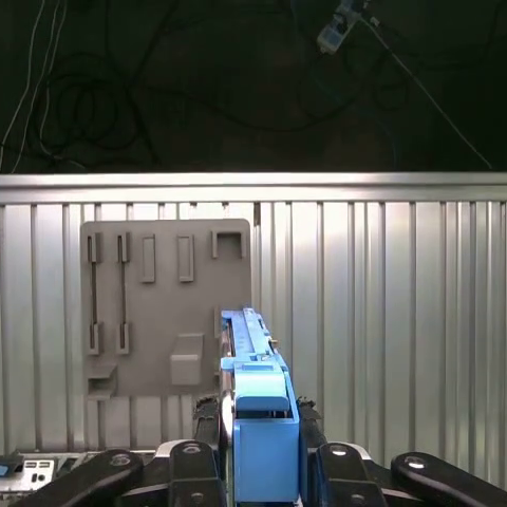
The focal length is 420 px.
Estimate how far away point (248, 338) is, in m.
0.208
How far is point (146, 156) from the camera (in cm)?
134.4
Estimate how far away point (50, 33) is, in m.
1.338
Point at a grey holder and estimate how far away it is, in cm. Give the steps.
Location: (161, 279)
Edge pixels: (165, 221), (168, 394)
Span in the image = √((168 − 165)² + (394 − 221)²) = 173 px
Real span ≈ 21.6 cm
Distance = focal length × real span / span in the image = 420 × 21.6 / 173 = 52.4 cm
